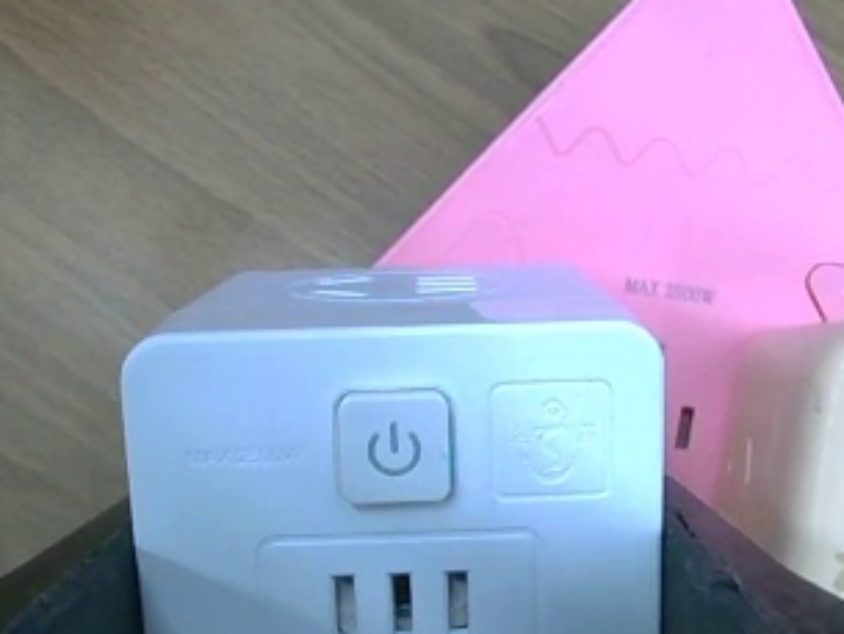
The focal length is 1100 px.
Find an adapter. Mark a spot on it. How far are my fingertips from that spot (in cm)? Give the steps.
Where the fingertips would meet: pixel (409, 509), depth ≈ 14.9 cm
Adapter: pixel (397, 472), depth ≈ 11.6 cm
Forward = object depth - fingertip depth = 11.6 - 14.9 = -3.3 cm
Right of the fingertips ≈ 0.0 cm
Down from the fingertips ≈ -0.8 cm
Total distance = √(forward² + right² + down²) = √((-3.3)² + 0.0² + (-0.8)²) = 3.4 cm
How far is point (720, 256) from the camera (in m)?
0.194
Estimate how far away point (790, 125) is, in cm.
19.3
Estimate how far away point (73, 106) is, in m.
0.249
